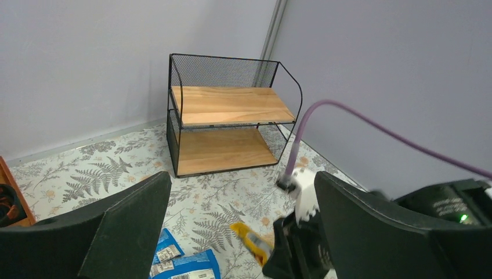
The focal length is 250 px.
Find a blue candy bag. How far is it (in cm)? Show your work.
Position in the image: (197, 267)
Edge pixels: (156, 264), (217, 264)
Apparent size = 217 - 156 = 61 px
Real size: about 11.3 cm
Depth = focal length * real size / apparent size = 250 * 11.3 / 61 = 46.3 cm
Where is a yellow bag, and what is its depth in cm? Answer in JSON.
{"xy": [259, 246], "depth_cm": 40.7}
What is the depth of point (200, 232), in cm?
52.8
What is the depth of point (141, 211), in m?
0.105
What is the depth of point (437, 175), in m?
0.671
